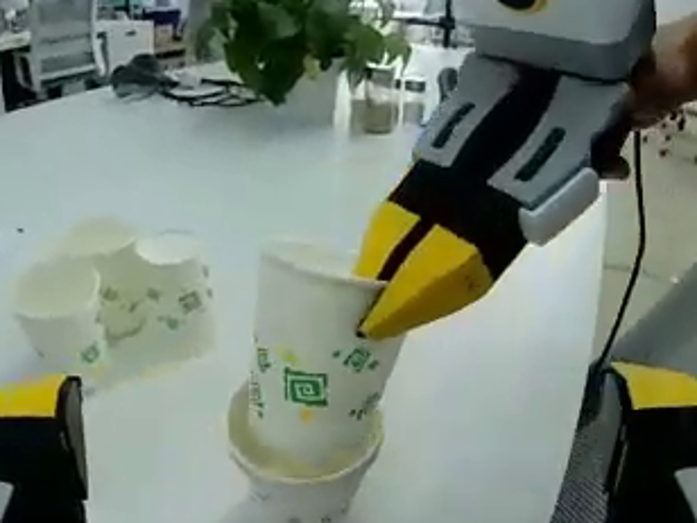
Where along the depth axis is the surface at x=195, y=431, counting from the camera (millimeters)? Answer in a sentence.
The depth of the surface at x=195, y=431 is 306 millimeters.
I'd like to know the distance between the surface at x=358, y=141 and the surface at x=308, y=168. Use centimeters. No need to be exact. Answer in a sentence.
The 3D distance between the surface at x=358, y=141 and the surface at x=308, y=168 comes to 15 centimeters.
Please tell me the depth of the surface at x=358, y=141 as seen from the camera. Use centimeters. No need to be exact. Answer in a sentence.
In this image, the depth of the surface at x=358, y=141 is roughly 82 centimeters.
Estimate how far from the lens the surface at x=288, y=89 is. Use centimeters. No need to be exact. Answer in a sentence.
In camera coordinates, the surface at x=288, y=89 has a depth of 82 centimeters.
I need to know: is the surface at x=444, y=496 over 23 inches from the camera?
No
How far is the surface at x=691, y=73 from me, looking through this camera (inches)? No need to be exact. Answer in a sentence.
The range from the camera to the surface at x=691, y=73 is 7 inches.
